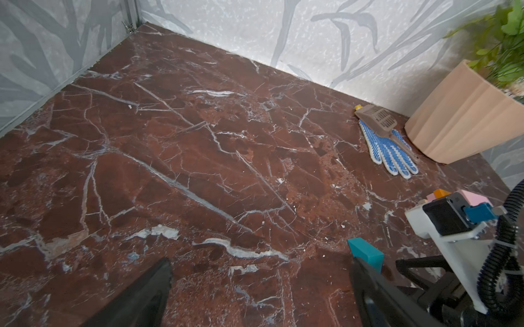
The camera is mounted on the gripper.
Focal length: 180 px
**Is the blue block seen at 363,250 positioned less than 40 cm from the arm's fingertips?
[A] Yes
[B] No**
[A]

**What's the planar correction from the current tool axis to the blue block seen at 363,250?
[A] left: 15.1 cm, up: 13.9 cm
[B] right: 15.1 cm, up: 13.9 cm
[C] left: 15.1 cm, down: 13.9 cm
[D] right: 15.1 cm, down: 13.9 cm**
[D]

